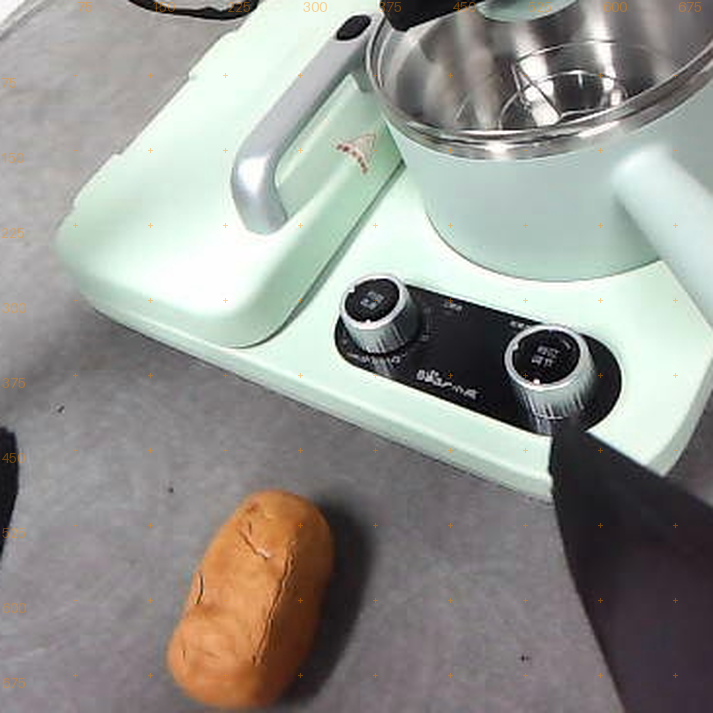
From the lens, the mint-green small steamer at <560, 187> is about 0.354 m away.
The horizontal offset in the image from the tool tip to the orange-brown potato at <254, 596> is 0.012 m to the left.
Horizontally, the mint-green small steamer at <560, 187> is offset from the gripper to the right.
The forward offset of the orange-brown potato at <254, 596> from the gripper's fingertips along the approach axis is 0.183 m.
